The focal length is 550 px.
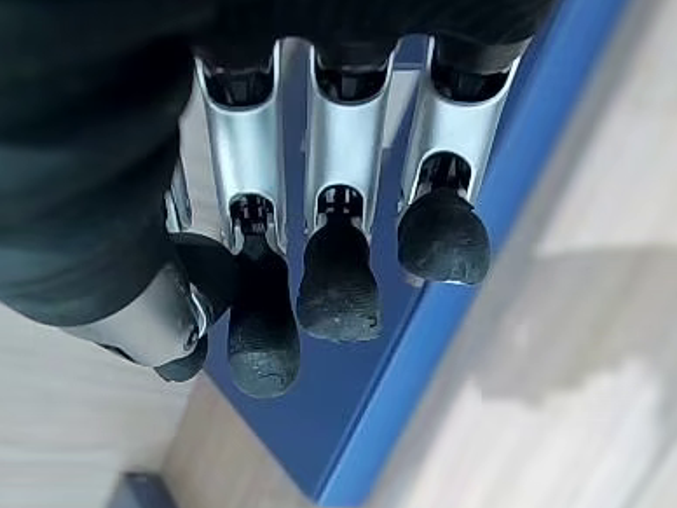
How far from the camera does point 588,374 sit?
29.5cm

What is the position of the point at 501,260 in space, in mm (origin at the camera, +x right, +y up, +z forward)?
(92, -6, 343)

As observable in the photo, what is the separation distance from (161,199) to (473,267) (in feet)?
0.240

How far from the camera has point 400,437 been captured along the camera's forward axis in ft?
1.112

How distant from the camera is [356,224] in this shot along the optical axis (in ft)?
0.435

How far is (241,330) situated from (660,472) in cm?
23.3

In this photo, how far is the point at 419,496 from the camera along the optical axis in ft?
1.069

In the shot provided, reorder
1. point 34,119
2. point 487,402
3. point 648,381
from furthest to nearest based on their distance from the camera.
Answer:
point 487,402
point 648,381
point 34,119

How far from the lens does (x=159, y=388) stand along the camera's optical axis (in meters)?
0.466

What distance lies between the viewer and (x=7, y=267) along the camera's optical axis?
0.182 feet

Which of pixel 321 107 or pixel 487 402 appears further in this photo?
pixel 487 402

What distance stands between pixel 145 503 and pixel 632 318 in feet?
1.322

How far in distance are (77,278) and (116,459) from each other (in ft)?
1.541

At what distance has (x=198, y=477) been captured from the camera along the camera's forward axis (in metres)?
0.461

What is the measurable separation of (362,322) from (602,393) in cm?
21.7

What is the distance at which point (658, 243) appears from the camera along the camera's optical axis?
0.966 feet

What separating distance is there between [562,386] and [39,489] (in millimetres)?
412

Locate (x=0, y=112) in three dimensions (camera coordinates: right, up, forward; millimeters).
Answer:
(-29, 12, 44)

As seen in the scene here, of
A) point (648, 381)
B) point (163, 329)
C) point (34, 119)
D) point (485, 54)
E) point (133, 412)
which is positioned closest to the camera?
point (34, 119)

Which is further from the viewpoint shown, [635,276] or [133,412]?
[133,412]

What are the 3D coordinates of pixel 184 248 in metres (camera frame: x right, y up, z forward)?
(-0.032, 0.001, 0.111)

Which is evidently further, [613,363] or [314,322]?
[613,363]

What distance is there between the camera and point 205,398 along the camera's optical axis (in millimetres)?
486
